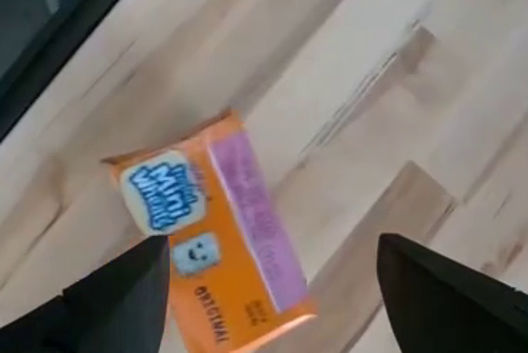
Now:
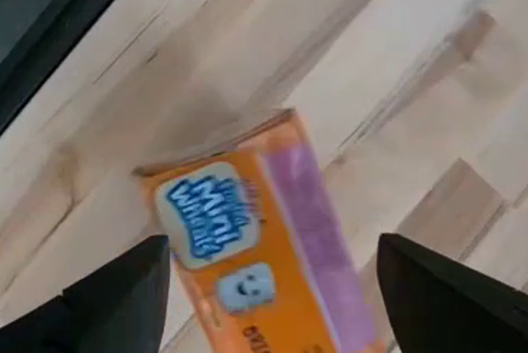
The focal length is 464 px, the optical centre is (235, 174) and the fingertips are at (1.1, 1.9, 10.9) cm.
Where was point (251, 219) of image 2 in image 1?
[199, 197]
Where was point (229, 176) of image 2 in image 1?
[180, 162]
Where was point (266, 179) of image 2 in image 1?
[211, 164]
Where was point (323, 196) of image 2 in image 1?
[260, 177]
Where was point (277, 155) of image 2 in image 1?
[220, 144]
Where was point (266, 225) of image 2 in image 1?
[211, 201]
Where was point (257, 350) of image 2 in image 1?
[207, 307]
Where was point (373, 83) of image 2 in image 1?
[329, 95]
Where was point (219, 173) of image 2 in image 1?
[171, 160]
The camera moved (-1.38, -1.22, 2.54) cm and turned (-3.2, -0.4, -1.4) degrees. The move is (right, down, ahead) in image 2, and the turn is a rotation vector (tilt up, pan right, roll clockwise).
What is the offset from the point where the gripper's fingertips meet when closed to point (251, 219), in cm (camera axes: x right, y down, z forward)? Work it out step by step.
Match in image 1: (199, 197)
Lens distortion: small
Without the rotation = (199, 197) rotated by (3.2, 0.4, 1.4) degrees = (202, 170)
Disparity in x = 202 − 251 = -49 px
Pixels from centre = 202 − 235 = -33 px
Depth = (focal length × move right − pixels from centre × move ahead) ÷ disparity = (464 × (-1.38) − (-33) × 2.54) ÷ (-49) = (-640.32 − (-83.82)) ÷ (-49) = -556.5 ÷ (-49) = 11.4 cm
Right of the camera = (x − centre x) × depth ÷ focal length = (251 − 235) × 11.4 ÷ 464 = 0.4 cm
Down from the camera = (y − centre y) × depth ÷ focal length = (219 − 174) × 11.4 ÷ 464 = 1.1 cm
Offset = (right, down, depth) − fingertips = (0.4, 1.1, 11.4) − (1.1, 1.9, 10.9) = (-0.7, -0.8, 0.5) cm
Is that point where the fingertips would close? maybe
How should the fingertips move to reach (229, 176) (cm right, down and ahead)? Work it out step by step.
Match in image 1: (180, 162)
Lens distortion: small
Without the rotation = (180, 162) rotated by (3.2, 0.4, 1.4) degrees = (184, 135)
Disparity in x = 184 − 229 = -45 px
Pixels from centre = 184 − 235 = -51 px
Depth = (focal length × move right − pixels from centre × move ahead) ÷ disparity = (464 × (-1.38) − (-51) × 2.54) ÷ (-45) = (-640.32 − (-129.54)) ÷ (-45) = -510.78 ÷ (-45) = 11.4 cm
Right of the camera = (x − centre x) × depth ÷ focal length = (229 − 235) × 11.4 ÷ 464 = -0.1 cm
Down from the camera = (y − centre y) × depth ÷ focal length = (176 − 174) × 11.4 ÷ 464 = 0.0 cm
Offset = (right, down, depth) − fingertips = (-0.1, 0.0, 11.4) − (1.1, 1.9, 10.9) = (-1.2, -1.9, 0.5) cm
Is that point where the fingertips would close? maybe
